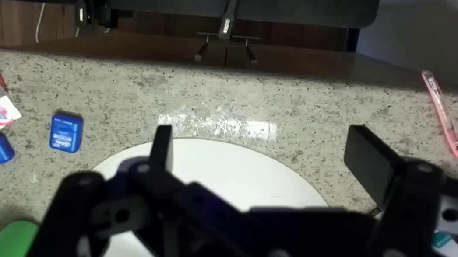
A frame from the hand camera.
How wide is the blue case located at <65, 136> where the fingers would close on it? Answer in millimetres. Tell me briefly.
About 41 mm.
